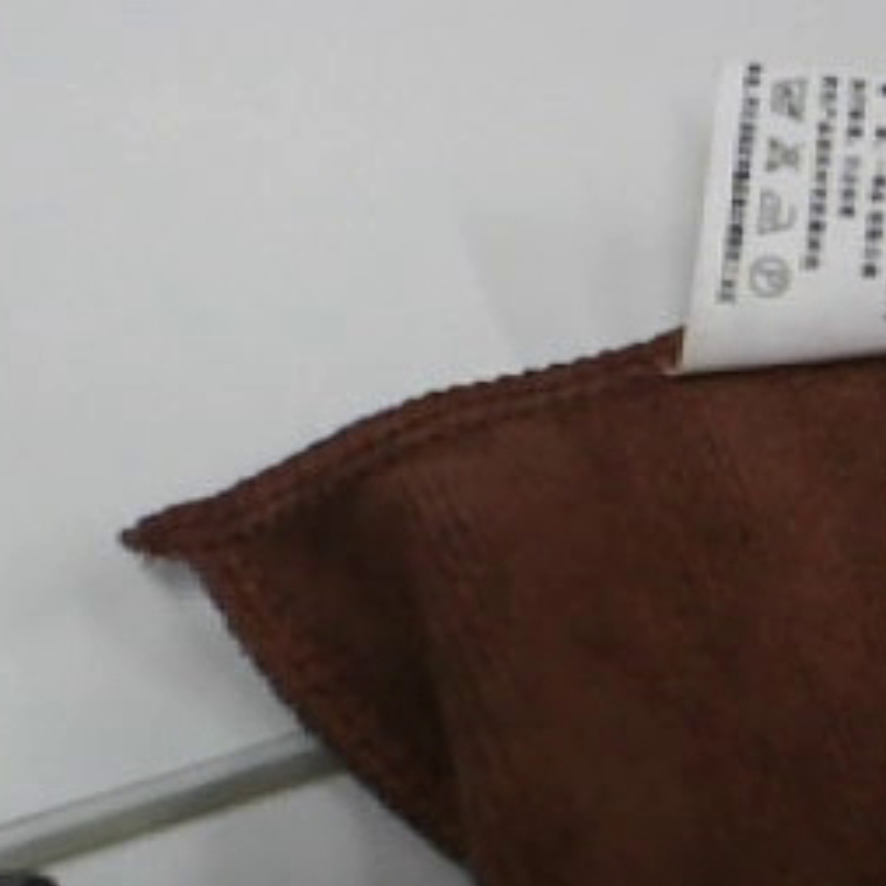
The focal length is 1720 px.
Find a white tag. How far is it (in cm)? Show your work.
Position in the image: (828, 218)
Edge pixels: (830, 358), (850, 75)
Apparent size = √((850 - 830)² + (358 - 75)²) = 284 px
True size ≈ 2.7 cm
Distance = focal length · true size / apparent size = 1720 · 2.7 / 284 = 16.4 cm
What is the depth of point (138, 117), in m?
0.194
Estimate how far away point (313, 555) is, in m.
0.155
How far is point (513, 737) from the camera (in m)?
0.144
